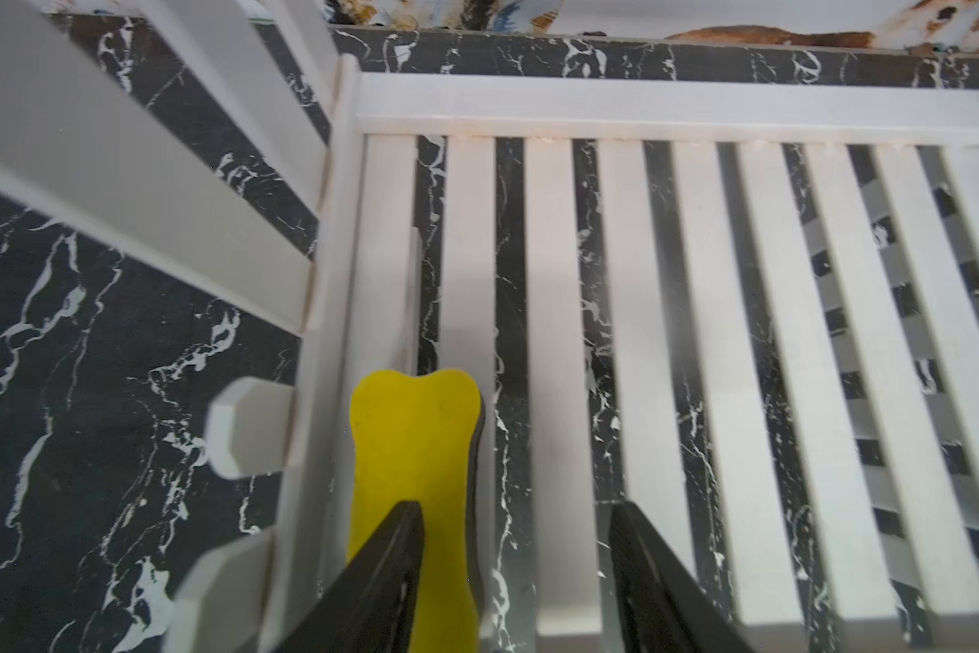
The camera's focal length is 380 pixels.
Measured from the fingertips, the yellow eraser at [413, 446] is 34 mm away.
